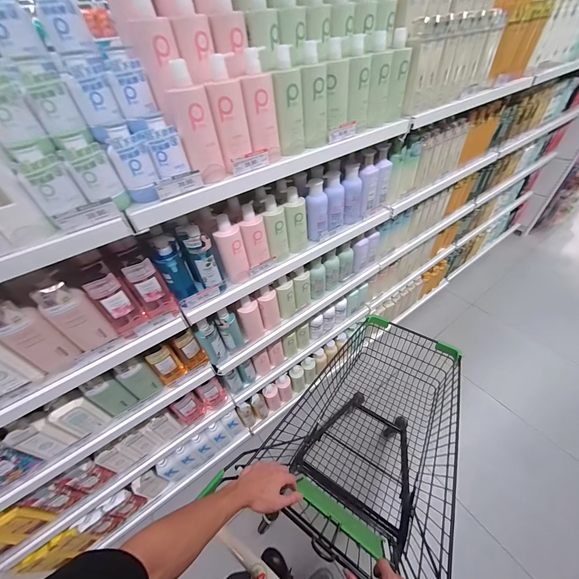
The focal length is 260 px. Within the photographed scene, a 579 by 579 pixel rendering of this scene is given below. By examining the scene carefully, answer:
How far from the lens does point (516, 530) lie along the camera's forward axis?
1305mm

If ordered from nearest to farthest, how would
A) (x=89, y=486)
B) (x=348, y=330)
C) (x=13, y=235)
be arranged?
(x=13, y=235), (x=89, y=486), (x=348, y=330)

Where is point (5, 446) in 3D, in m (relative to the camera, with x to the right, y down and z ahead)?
(-0.723, 0.400, 0.666)

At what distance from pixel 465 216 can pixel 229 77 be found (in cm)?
169.9

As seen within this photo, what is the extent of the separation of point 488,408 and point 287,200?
1731 millimetres

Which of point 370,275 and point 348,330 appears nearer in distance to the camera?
point 370,275

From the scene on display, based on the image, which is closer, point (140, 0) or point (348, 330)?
point (140, 0)

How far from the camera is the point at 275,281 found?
975 millimetres

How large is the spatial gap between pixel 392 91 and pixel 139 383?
1185 mm

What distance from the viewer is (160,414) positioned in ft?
3.157

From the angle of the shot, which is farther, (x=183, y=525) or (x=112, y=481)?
(x=112, y=481)

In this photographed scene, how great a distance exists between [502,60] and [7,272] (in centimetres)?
167.9

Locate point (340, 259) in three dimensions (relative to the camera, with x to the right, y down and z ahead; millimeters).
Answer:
(221, -128, 1127)

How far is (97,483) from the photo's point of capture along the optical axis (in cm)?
94.8

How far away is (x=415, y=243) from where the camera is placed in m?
1.420

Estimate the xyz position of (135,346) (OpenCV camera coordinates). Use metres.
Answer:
(-0.418, 0.155, 0.712)

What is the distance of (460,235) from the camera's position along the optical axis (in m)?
1.790

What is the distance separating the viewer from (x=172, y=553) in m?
0.365

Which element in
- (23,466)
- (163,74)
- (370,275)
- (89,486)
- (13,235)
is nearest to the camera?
(13,235)

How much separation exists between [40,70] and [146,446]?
114.3 centimetres

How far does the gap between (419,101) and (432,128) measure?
25.7cm

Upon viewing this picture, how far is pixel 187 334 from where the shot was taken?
0.854 m

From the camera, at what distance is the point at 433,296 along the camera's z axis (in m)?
1.968
